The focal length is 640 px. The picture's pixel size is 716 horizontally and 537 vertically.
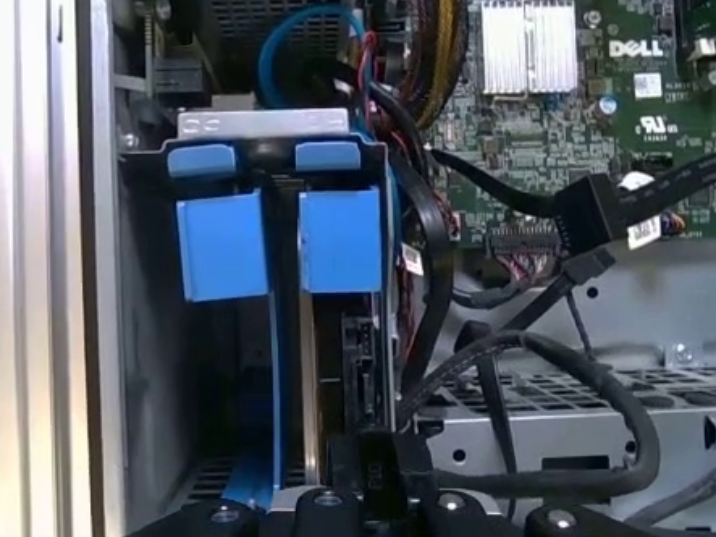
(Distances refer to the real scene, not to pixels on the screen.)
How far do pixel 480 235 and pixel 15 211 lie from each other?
0.750 feet

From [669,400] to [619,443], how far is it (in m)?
0.028

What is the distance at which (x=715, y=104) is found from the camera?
0.312 m

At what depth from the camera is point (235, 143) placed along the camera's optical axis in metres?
0.163

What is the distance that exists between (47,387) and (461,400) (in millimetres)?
202

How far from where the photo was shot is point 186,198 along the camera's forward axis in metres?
0.163

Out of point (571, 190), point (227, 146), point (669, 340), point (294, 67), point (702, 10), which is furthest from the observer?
point (669, 340)

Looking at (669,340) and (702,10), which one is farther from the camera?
(669,340)

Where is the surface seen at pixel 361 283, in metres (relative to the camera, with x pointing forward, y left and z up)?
(0.164, -0.001, -0.004)

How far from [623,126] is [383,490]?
23.8cm

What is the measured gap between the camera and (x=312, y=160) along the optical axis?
0.522ft

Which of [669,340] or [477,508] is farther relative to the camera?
[669,340]

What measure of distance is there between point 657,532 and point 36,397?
0.900 feet

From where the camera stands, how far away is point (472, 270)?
308 millimetres

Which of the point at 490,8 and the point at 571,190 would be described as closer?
the point at 571,190

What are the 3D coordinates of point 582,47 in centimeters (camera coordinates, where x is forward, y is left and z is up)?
(30.7, -10.6, 10.5)

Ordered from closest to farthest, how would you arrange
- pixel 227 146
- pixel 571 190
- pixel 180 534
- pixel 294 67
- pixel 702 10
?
pixel 180 534 < pixel 571 190 < pixel 227 146 < pixel 294 67 < pixel 702 10

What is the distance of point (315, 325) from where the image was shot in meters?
0.170

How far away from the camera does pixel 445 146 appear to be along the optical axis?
303mm

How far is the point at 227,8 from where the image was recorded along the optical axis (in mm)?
213

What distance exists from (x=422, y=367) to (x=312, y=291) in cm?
7.5

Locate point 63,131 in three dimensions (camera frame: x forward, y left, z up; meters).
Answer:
(0.311, 0.147, 0.068)

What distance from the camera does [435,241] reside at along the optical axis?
197 mm
